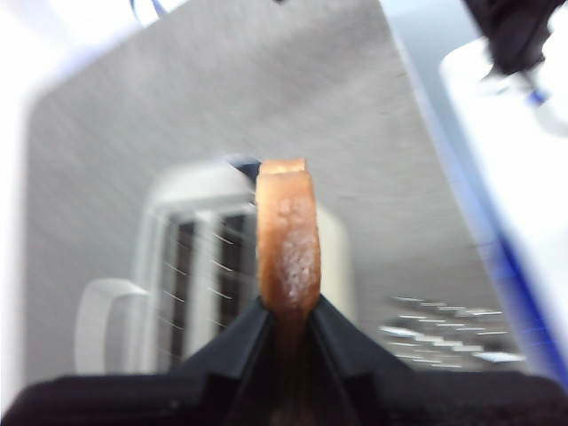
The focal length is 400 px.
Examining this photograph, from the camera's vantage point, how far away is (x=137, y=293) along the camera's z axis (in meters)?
0.62

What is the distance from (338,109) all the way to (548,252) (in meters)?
0.31

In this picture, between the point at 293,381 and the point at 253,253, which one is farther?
the point at 253,253

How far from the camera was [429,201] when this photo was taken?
476 mm

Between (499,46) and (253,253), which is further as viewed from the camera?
(499,46)

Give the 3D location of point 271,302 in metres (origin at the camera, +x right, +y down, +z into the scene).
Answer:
(-0.005, 0.023, 0.105)

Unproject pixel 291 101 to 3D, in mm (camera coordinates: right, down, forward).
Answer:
(1, -168, 606)

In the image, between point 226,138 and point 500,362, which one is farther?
point 226,138

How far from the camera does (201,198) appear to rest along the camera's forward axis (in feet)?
1.28

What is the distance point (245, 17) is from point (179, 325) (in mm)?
545

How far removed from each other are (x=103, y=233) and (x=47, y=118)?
13.96 inches

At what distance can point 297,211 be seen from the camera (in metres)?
0.11

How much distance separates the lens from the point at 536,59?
0.45 meters

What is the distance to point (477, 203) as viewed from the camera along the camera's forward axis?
0.46 metres

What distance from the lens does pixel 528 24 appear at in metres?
0.41

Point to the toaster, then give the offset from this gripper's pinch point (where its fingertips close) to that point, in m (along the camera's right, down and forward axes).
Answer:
(213,267), offset (-0.070, 0.022, 0.234)

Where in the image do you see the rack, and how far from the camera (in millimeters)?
(443, 334), 425 millimeters

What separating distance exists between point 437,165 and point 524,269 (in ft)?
0.48

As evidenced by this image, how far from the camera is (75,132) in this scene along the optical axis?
0.81 meters
